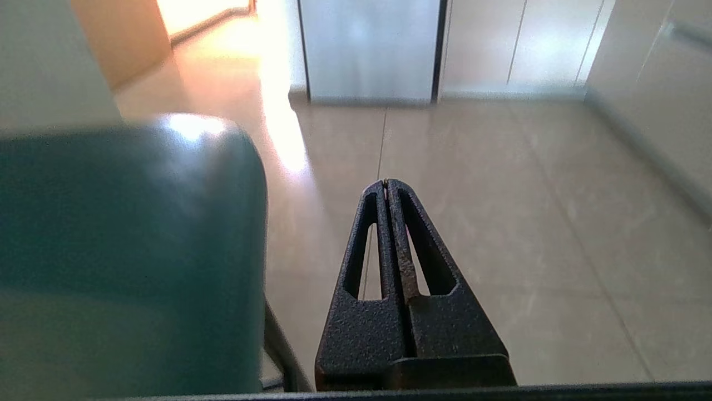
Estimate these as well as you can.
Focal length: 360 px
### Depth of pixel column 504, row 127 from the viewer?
Approx. 1.54 meters.

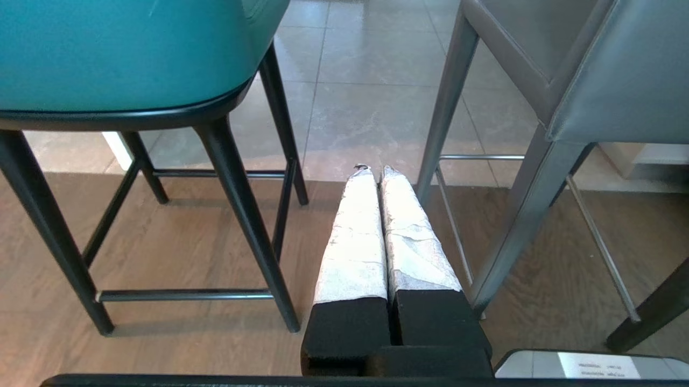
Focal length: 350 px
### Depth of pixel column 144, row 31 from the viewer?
Approx. 0.28 meters.

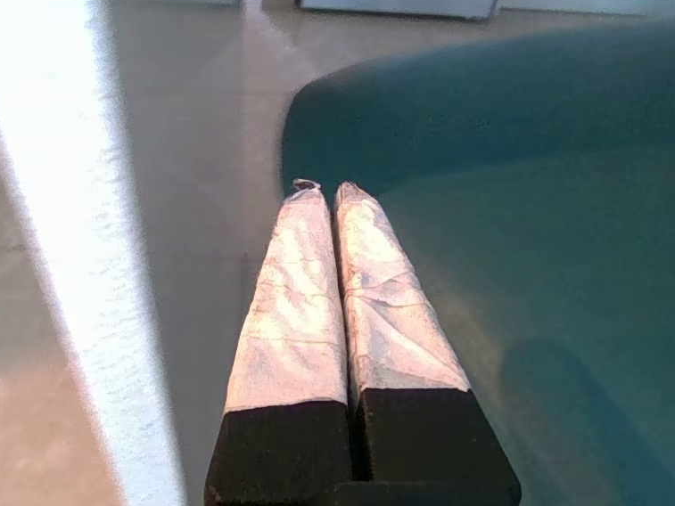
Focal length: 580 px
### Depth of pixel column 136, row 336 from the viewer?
Approx. 0.24 meters.

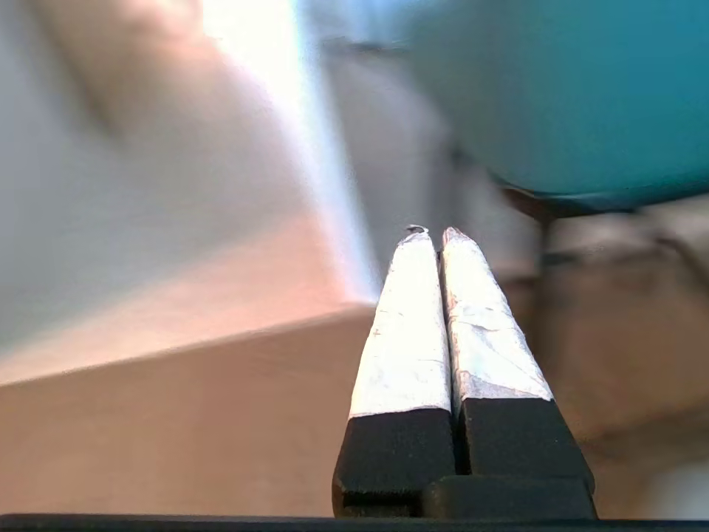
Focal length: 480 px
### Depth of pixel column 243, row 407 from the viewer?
Approx. 0.97 meters.

